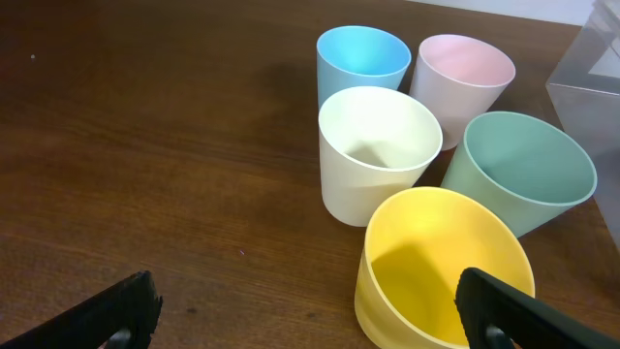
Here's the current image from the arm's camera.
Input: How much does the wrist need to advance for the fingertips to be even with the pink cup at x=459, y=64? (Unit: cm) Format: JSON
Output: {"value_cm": 23.0}
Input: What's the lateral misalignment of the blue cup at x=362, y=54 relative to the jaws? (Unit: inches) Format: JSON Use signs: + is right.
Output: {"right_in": 1.8}
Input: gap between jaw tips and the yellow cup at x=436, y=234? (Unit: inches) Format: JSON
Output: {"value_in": 4.6}
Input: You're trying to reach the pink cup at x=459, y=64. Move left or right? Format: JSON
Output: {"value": "right"}
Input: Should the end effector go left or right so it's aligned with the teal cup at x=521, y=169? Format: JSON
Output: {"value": "right"}
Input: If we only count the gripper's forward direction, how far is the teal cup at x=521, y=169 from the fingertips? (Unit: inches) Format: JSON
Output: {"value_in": 5.5}
